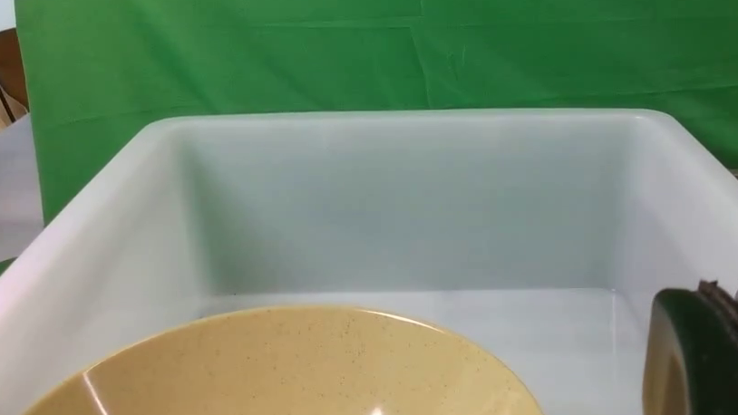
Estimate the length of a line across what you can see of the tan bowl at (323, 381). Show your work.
Physical size ≈ 20.5 cm
Edge pixels: (64, 381), (520, 381)
Size in the image = 520 - 64 = 456 px
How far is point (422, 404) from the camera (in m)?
0.399
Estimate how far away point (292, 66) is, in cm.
66.3
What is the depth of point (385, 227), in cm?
65.9
